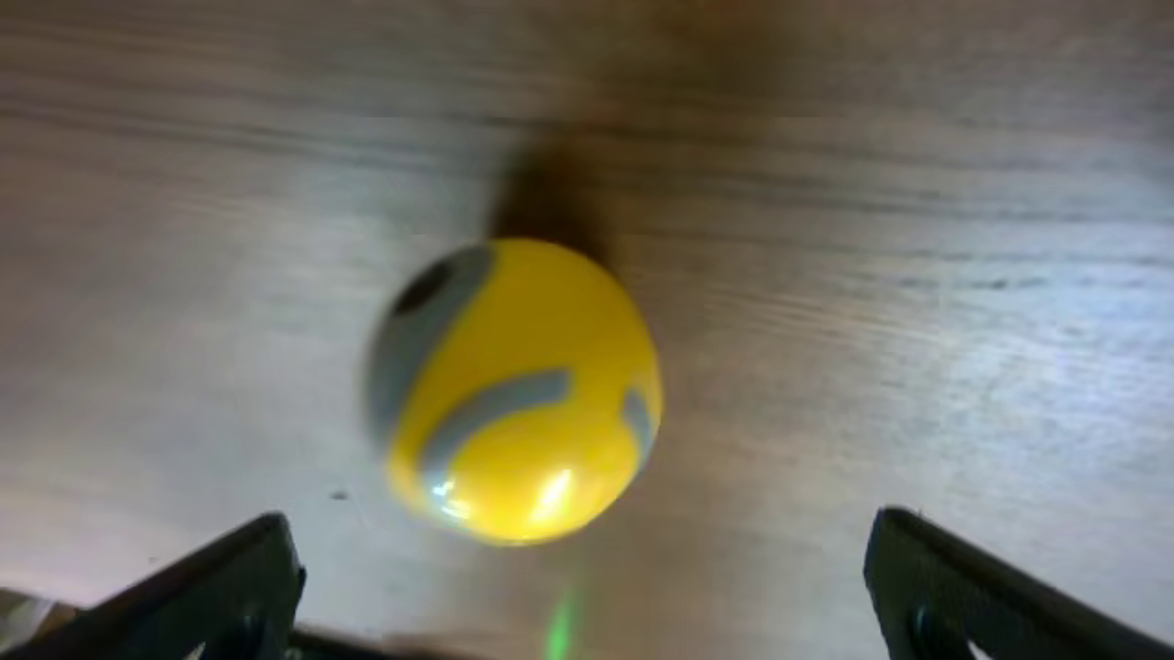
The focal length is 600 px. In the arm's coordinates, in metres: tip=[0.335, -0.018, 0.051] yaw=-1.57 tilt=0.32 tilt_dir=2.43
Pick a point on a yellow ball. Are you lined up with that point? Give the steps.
Yellow ball: at (516, 382)
Spot straight below the gripper: (596, 488)
Offset right in the picture: about -0.015 m
Offset up in the picture: about 0.019 m
Picture right, in the arm's axes = (cos(yaw), sin(yaw)) = (cos(-1.57), sin(-1.57)) = (0.001, -1.000)
Picture up, in the arm's axes = (-sin(yaw), cos(yaw)) = (1.000, 0.001)
Move = offset right * picture right + offset up * picture up = -0.015 * (0.001, -1.000) + 0.019 * (1.000, 0.001) = (0.019, 0.015) m
Target = tip + move = (0.335, -0.018) + (0.019, 0.015) = (0.354, -0.003) m
Length of the move = sqrt(0.019^2 + 0.015^2) = 0.024 m
Lined up (within 0.02 m)? 0.024 >= 0.02, so no
